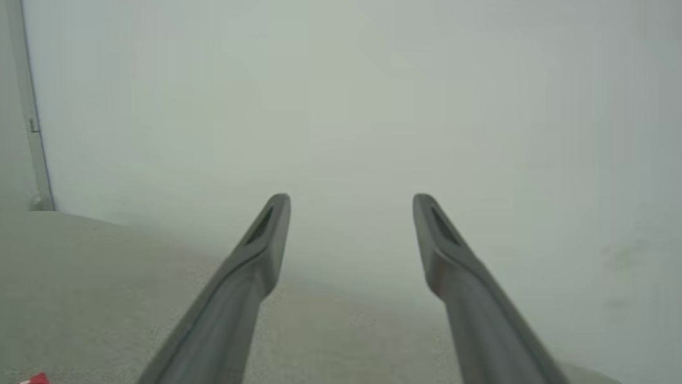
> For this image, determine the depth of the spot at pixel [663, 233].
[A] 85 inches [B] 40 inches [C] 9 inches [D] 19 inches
D
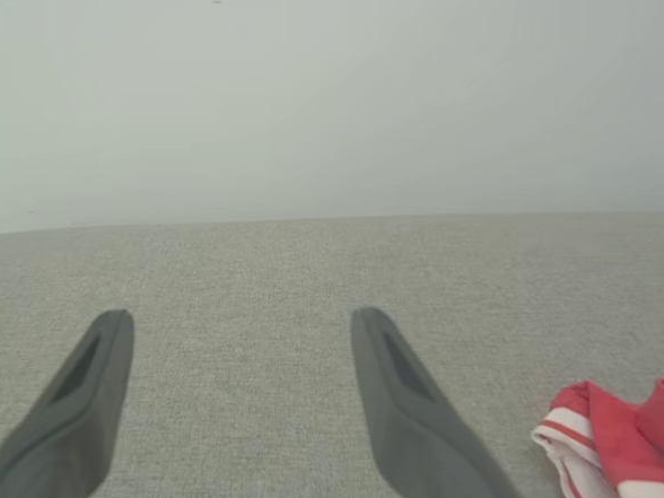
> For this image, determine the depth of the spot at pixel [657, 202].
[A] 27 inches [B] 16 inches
A
